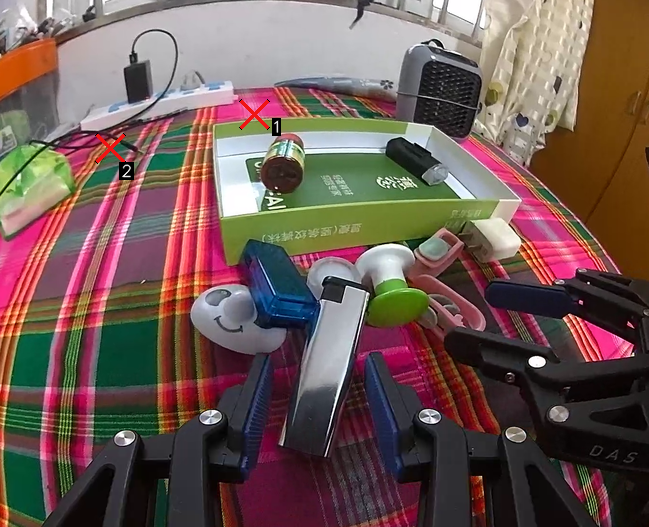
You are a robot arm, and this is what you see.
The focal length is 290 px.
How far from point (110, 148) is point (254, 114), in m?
0.196
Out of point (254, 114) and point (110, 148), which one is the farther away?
point (254, 114)
